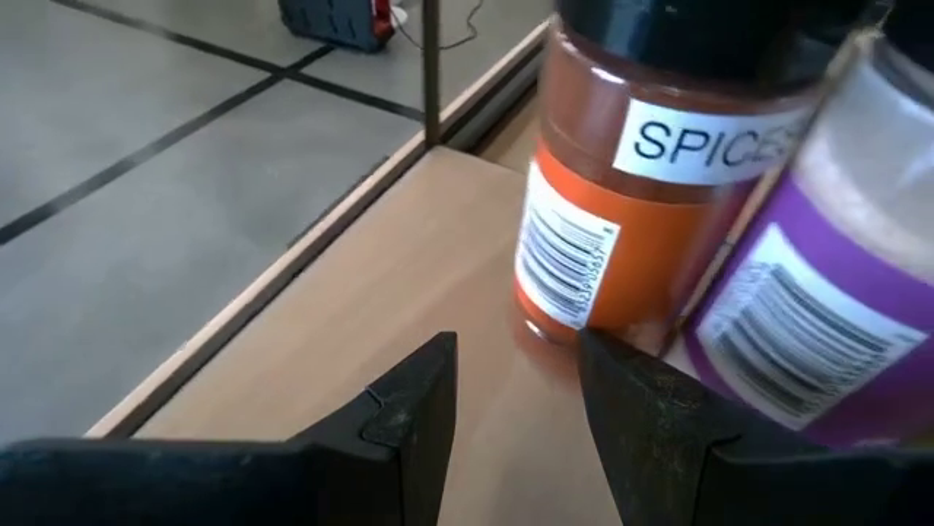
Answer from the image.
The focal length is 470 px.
### Fingertips to the black cap at x=747, y=41, what's the distance?
Roughly 7.3 cm.

